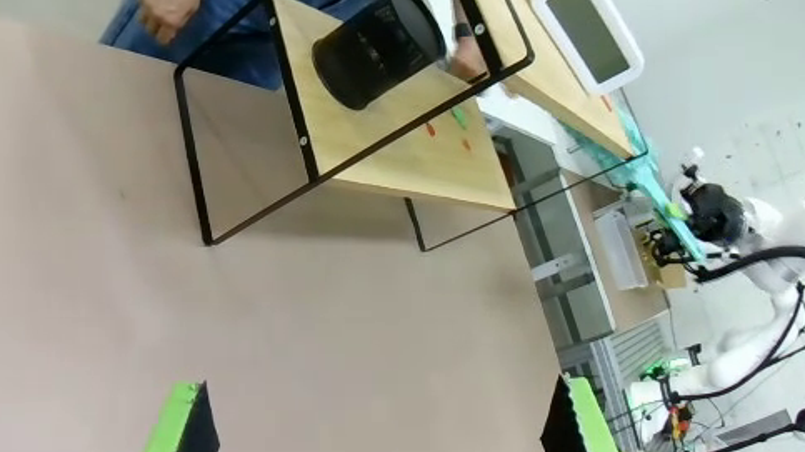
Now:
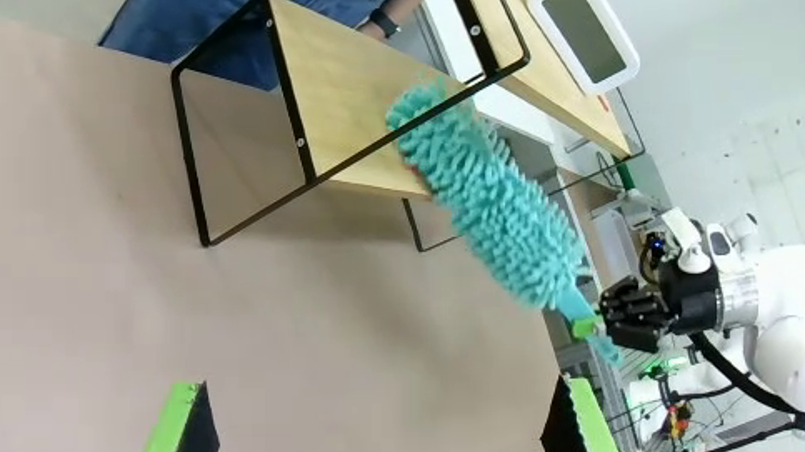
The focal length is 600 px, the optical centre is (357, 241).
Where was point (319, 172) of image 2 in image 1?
[322, 171]
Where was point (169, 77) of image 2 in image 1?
[172, 76]
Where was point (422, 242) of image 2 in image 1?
[424, 242]
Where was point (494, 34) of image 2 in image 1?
[498, 32]
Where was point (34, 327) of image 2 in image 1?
[34, 326]
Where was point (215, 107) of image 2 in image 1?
[219, 106]
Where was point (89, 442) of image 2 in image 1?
[89, 442]
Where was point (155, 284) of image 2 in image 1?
[157, 283]
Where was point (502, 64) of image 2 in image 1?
[506, 63]
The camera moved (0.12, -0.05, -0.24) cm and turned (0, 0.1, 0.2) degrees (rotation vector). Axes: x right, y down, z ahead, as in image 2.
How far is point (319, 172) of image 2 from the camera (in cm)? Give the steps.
In image 1: (322, 171)
Lens distortion: small
Without the rotation = (322, 171) rotated by (0, -0.1, -0.2) degrees = (321, 171)
Disparity in x = 321 - 319 = 2 px, too small to triangulate
Estimated depth ≈ 50.8 cm
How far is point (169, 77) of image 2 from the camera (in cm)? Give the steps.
In image 1: (172, 76)
Lens distortion: too large to triangulate
Estimated depth ≈ 68.6 cm
